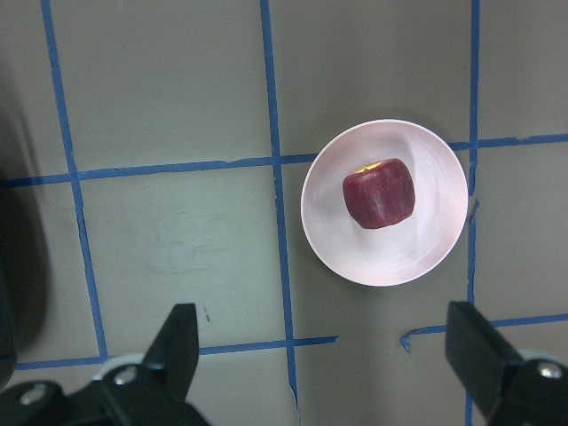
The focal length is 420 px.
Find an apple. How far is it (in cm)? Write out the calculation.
Location: (381, 192)
Endpoints: (346, 205), (413, 185)
Apparent span = sqrt((413 - 346)^2 + (205 - 185)^2) = 70 px
True span: about 7.2 cm
Depth = focal length * true span / apparent span = 420 * 7.2 / 70 = 43.2 cm
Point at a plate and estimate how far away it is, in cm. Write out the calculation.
Location: (426, 240)
Endpoints: (301, 202), (468, 202)
Apparent span = 468 - 301 = 167 px
True span: about 19.6 cm
Depth = focal length * true span / apparent span = 420 * 19.6 / 167 = 49.3 cm
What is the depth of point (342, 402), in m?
0.56
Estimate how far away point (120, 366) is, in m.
0.10
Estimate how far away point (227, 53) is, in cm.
47.0
